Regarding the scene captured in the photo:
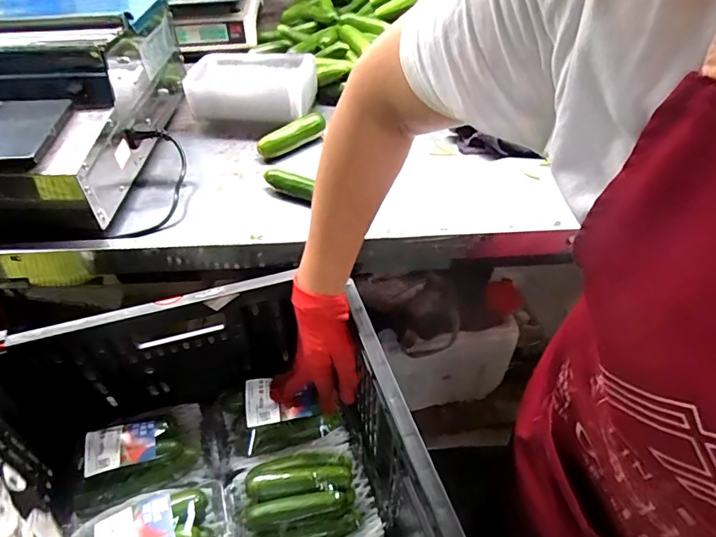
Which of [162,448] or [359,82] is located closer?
[359,82]

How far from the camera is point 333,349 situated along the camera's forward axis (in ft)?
1.644

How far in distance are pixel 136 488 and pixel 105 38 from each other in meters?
0.599

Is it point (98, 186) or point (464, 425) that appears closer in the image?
point (98, 186)

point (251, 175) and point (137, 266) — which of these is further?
point (251, 175)

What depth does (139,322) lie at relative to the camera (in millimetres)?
500

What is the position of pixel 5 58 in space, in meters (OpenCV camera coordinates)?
(-0.470, -0.279, 0.618)

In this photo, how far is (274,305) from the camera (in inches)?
21.64

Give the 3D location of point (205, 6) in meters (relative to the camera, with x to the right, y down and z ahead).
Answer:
(-0.301, -0.512, 0.933)

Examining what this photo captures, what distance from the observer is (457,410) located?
3.427 ft

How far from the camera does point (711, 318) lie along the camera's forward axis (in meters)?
0.199

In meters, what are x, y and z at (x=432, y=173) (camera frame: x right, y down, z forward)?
(0.108, -0.140, 0.718)

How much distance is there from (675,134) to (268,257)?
434 millimetres

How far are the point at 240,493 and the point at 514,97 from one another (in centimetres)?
50.2

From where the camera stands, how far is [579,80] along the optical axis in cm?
22.6

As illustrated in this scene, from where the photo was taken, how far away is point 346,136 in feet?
1.290

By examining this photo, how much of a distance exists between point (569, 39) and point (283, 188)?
0.460 m

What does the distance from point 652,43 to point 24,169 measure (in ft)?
1.972

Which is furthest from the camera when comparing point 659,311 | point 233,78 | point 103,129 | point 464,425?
point 464,425

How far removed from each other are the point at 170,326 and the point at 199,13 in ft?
2.319

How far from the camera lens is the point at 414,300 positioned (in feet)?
2.969

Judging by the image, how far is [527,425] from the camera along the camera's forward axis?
57.3 centimetres

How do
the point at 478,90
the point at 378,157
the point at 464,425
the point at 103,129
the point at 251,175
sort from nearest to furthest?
1. the point at 478,90
2. the point at 378,157
3. the point at 103,129
4. the point at 251,175
5. the point at 464,425
